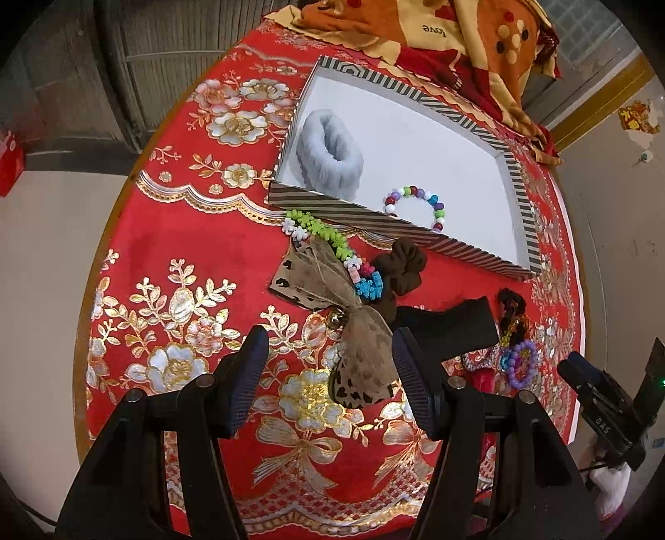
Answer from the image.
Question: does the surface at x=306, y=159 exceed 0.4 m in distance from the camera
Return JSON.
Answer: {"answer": false}

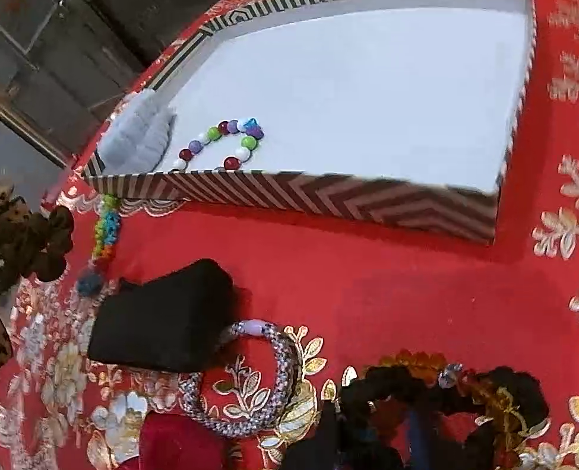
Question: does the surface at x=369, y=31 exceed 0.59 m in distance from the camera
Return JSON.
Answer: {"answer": false}

